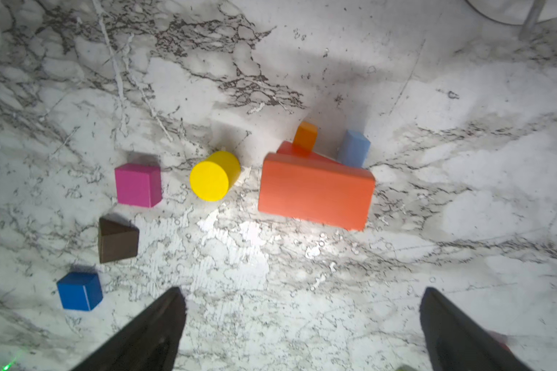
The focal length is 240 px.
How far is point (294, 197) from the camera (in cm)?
13.0
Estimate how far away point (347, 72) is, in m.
0.183
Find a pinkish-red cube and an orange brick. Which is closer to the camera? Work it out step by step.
Pinkish-red cube: pixel (139, 186), depth ≈ 20.1 cm
Orange brick: pixel (318, 191), depth ≈ 12.8 cm
Comparison: 12.8 < 20.1
Closer to the camera: orange brick
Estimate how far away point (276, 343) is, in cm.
25.5
